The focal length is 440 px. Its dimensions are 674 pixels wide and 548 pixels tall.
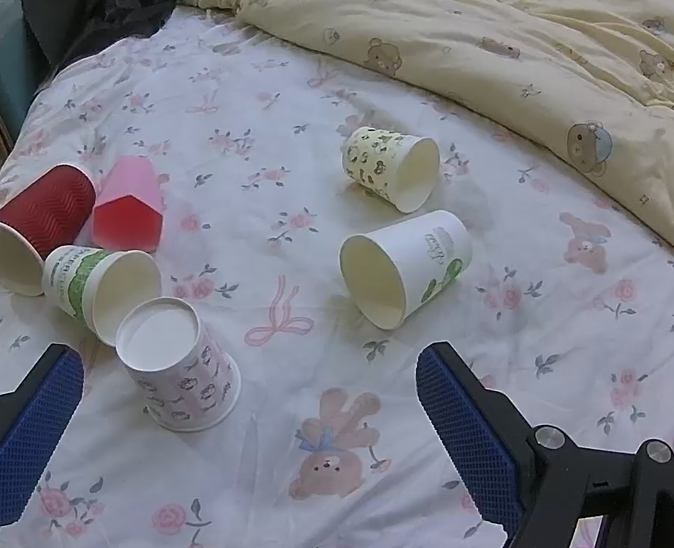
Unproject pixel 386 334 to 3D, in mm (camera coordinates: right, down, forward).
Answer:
(36, 43, 313)

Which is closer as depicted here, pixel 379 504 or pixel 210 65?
pixel 379 504

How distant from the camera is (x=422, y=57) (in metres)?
0.473

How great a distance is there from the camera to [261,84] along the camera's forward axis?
0.554 m

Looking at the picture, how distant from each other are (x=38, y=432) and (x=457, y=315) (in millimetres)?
285

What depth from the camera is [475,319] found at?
314mm

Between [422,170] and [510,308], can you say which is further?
[422,170]

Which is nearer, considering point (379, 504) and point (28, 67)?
point (379, 504)

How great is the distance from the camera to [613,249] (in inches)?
13.01

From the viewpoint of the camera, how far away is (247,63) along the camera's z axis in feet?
1.943

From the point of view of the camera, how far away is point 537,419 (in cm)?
25.7

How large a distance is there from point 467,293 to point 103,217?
0.300 m

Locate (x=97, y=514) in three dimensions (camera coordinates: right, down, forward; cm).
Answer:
(-13.9, 15.7, 21.5)

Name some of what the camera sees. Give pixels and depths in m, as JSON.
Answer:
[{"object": "small printed cup", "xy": [392, 167], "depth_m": 0.358}, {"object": "white cup", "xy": [402, 266], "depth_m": 0.274}, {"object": "red cup", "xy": [36, 227], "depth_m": 0.300}, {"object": "green-and-white cup", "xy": [97, 281], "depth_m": 0.260}, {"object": "patterned paper cup", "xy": [178, 366], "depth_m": 0.224}, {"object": "pink cup", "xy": [129, 217], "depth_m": 0.333}]

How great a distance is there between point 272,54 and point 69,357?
62.6cm

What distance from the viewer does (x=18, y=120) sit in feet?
1.665

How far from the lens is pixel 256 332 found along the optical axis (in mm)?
315

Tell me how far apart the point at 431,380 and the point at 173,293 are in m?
0.273
